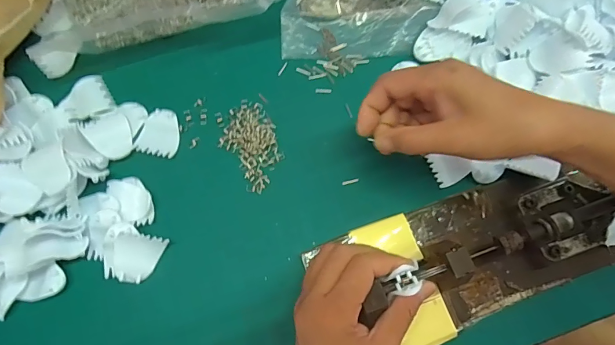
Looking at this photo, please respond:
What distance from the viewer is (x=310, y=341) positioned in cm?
26.1

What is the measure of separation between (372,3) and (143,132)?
0.864 ft

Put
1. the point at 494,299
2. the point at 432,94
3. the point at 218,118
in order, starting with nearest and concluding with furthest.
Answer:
the point at 432,94 < the point at 494,299 < the point at 218,118

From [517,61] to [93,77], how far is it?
0.406 m

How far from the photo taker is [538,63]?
36.2cm

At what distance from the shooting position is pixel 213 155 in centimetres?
36.2

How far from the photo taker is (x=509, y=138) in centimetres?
25.5

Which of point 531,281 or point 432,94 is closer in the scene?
point 432,94

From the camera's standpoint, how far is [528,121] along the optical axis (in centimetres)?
25.1

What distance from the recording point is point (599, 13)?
1.180 ft

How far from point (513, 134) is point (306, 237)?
0.602 feet

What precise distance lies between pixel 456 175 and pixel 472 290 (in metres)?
0.100

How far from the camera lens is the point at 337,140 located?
37.1cm

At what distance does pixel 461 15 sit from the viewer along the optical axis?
37.3cm

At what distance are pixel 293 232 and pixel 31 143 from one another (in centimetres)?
24.6

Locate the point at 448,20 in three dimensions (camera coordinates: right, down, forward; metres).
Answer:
(0.135, -0.146, 0.376)

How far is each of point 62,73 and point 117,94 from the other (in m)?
0.060

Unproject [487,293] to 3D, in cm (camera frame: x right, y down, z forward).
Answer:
(14.9, 10.0, 32.6)

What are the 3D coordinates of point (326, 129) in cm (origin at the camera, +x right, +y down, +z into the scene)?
(1.8, -4.1, 37.3)

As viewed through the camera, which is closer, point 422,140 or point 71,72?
point 422,140

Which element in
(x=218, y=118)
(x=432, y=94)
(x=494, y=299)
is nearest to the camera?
(x=432, y=94)

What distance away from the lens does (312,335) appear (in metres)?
0.260
